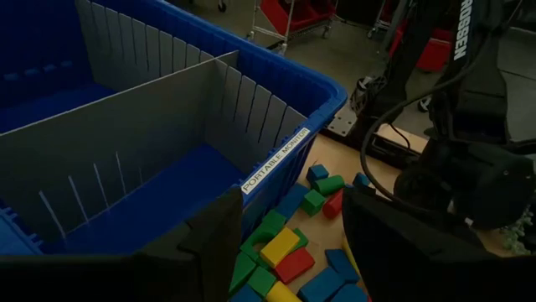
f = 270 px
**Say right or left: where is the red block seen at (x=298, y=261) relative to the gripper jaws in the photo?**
right

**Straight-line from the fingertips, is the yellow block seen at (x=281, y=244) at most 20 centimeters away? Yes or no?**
no

